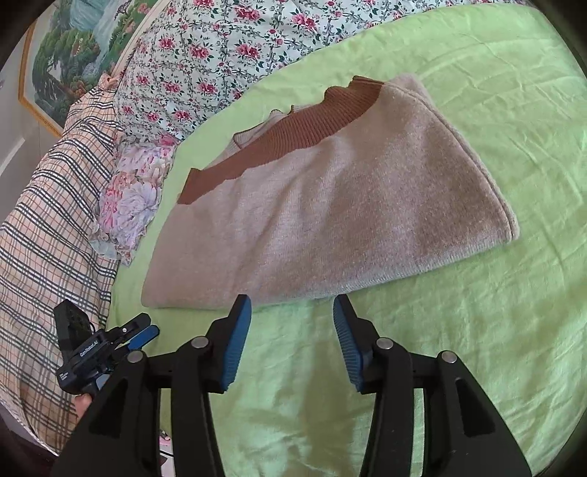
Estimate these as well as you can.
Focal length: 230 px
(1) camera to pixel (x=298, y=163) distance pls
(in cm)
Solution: Depth: 24.3 cm.
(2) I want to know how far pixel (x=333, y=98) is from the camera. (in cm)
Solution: 25.8 cm, roughly.
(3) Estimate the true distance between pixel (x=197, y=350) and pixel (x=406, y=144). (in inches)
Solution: My estimate is 7.4 in.
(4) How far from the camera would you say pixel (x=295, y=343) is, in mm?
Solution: The depth is 164 mm.
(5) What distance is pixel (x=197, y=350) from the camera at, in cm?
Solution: Roughly 7.2 cm.
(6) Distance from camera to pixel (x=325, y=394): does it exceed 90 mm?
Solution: Yes
